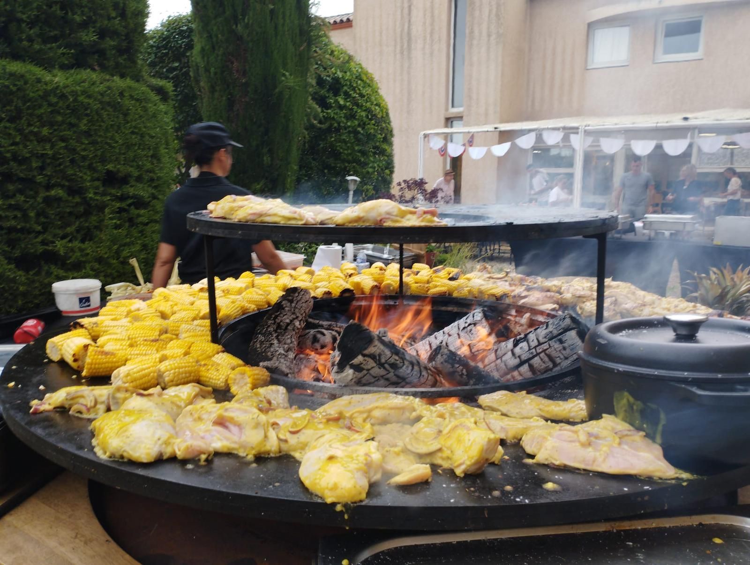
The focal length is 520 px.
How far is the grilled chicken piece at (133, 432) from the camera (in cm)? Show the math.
Opposite edges: (92, 435), (176, 437)
Actual span ≈ 31.4 cm
Span in the image = √((176 - 92)² + (437 - 435)²) = 84 px
Depth = focal length · actual span / span in the image = 520 · 31.4 / 84 = 194.4 cm
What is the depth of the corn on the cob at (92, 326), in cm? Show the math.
Opposite edges: (70, 323), (111, 319)
Actual span ≈ 25.9 cm
Span in the image = √((111 - 70)² + (323 - 319)²) = 41 px
Depth = focal length · actual span / span in the image = 520 · 25.9 / 41 = 328.5 cm
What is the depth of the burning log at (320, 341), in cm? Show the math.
Opposite edges: (299, 338), (336, 343)
Actual span ≈ 24.5 cm
Span in the image = √((336 - 299)² + (343 - 338)²) = 37 px
Depth = focal length · actual span / span in the image = 520 · 24.5 / 37 = 344.3 cm
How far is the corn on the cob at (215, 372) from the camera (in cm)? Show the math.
Opposite edges: (198, 371), (231, 371)
Actual span ≈ 16.5 cm
Span in the image = 231 - 198 = 33 px
Depth = focal length · actual span / span in the image = 520 · 16.5 / 33 = 260.0 cm
